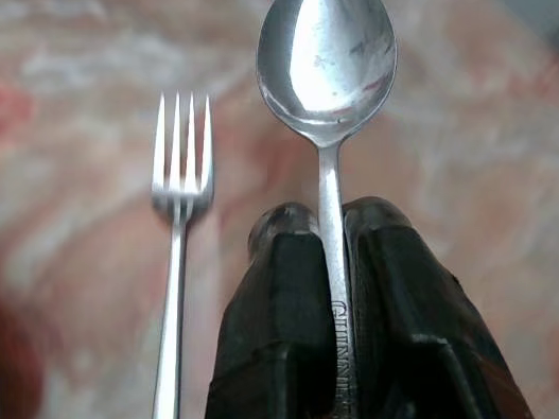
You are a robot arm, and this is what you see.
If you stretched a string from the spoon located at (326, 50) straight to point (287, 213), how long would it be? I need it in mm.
approximately 59 mm
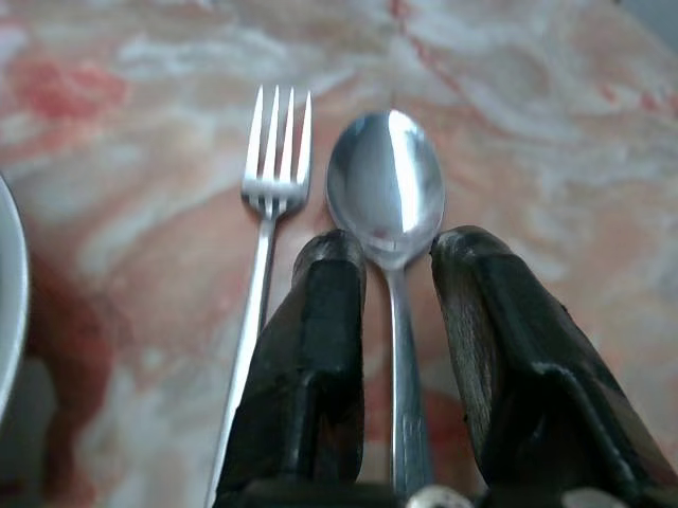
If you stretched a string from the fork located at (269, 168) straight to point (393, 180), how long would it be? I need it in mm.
approximately 47 mm
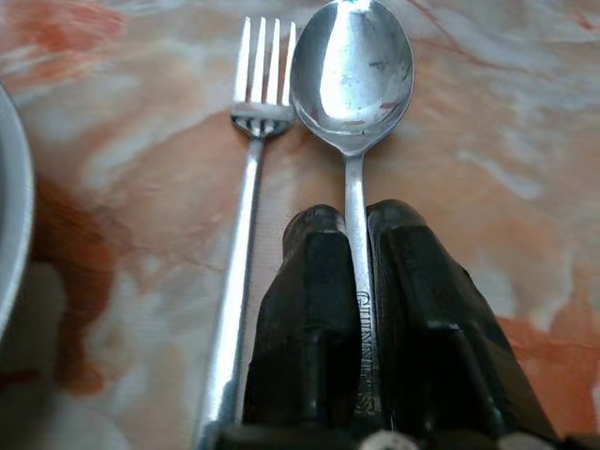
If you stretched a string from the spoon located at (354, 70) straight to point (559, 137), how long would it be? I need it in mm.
approximately 102 mm
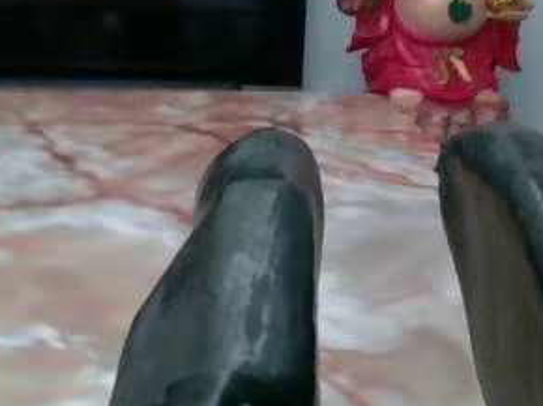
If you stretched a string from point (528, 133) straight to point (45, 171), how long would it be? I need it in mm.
approximately 584 mm
